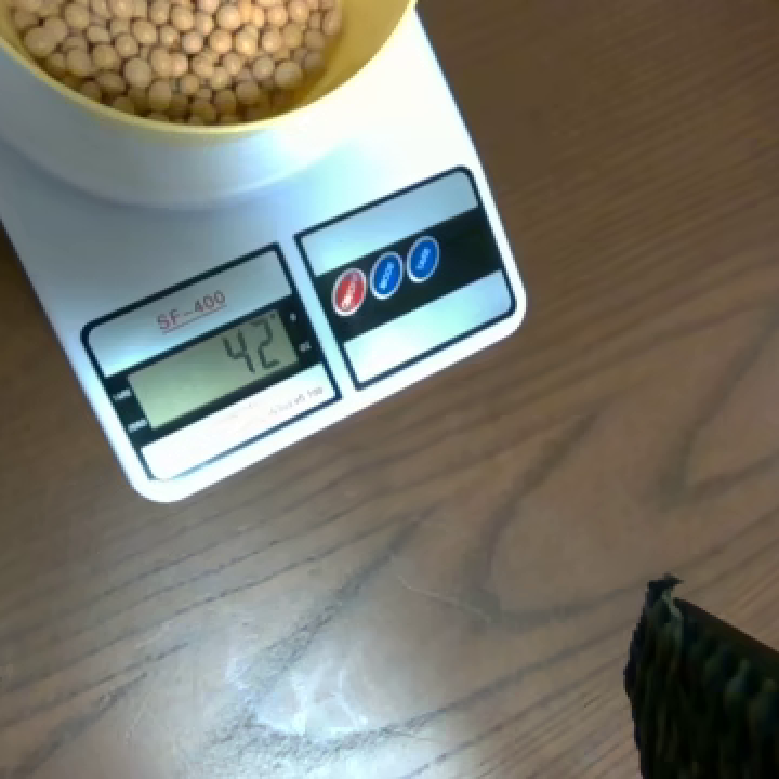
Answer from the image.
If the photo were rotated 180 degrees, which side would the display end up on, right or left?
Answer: right
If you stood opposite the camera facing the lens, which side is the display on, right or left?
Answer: right
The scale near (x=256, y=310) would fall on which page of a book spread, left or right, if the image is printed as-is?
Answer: left
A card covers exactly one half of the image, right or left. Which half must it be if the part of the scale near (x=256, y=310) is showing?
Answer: right
